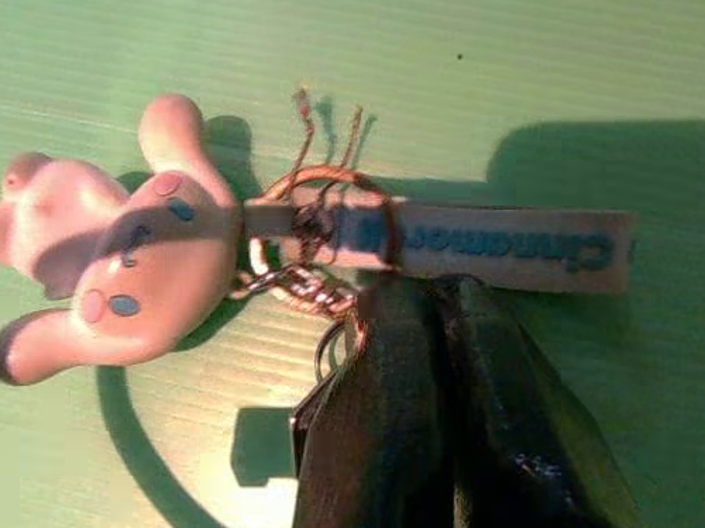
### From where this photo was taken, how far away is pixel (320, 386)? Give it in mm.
about 85 mm

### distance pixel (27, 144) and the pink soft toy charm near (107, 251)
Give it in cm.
about 5.9 cm

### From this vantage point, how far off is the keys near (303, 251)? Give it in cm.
about 11.5 cm

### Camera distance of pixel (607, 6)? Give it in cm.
about 12.2 cm

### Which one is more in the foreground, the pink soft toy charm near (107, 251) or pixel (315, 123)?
the pink soft toy charm near (107, 251)

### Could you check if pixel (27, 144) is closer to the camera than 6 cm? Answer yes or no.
no

